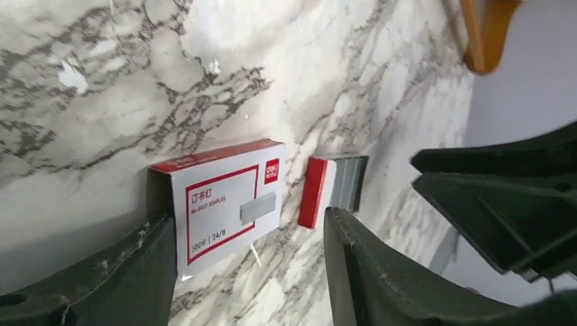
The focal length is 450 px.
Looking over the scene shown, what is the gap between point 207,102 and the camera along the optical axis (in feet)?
0.52

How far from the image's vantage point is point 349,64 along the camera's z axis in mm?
258

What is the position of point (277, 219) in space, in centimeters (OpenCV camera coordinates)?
(-0.5, 2.5, 19.7)

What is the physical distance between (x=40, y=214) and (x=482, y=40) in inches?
20.66

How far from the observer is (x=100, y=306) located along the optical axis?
7.7 centimetres

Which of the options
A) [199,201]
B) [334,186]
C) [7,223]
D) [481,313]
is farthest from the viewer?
[334,186]

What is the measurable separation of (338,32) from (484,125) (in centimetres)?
57.1

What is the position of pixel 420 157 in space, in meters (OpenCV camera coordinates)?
(0.090, -0.004, 0.306)

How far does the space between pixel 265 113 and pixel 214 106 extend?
0.04 m

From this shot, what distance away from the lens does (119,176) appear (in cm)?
13.0

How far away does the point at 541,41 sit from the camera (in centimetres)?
64.8

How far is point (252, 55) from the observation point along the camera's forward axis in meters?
0.17

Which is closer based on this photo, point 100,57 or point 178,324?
point 100,57

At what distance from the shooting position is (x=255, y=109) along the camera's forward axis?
0.18m

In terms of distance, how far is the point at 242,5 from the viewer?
16.2 centimetres

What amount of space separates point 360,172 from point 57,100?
20.9 cm

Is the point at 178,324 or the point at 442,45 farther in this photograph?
the point at 442,45

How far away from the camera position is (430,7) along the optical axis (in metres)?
0.38

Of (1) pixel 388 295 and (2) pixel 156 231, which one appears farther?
(2) pixel 156 231

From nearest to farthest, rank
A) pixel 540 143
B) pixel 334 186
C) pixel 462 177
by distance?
1. pixel 334 186
2. pixel 462 177
3. pixel 540 143

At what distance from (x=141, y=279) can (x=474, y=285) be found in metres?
0.88

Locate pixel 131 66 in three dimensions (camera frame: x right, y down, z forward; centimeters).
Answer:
(-4.5, -2.8, 12.5)

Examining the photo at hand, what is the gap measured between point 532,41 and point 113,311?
2.362 ft
